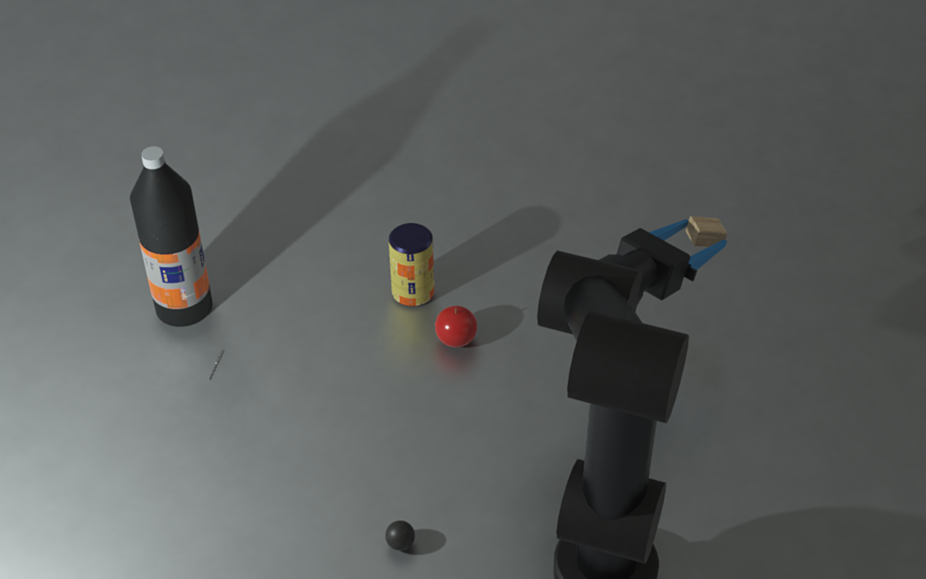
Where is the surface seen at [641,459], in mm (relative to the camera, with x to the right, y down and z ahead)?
(209, 199, 1776)

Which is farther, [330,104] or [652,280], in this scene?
[330,104]

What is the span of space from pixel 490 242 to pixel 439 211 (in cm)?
10.9

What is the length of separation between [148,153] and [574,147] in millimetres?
787

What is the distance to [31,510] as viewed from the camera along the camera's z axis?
2.078m

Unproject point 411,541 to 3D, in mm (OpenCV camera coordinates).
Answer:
(-68, 334, 2011)

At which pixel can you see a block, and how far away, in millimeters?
(705, 231), 2192 millimeters

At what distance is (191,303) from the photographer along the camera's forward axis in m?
2.281

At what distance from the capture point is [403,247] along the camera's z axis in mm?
2251

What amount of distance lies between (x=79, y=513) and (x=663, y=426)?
82.3 cm

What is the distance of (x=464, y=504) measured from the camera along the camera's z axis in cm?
207.9

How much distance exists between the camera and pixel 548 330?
2.298 metres

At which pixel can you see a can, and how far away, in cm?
[411,264], 226.3 cm

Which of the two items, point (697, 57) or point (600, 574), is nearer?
point (600, 574)

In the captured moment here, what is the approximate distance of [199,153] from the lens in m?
2.585

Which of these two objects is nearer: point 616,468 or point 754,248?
point 616,468

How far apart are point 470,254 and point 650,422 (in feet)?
2.417

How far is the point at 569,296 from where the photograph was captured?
1935 mm

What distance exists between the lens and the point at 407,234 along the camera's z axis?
7.444 feet
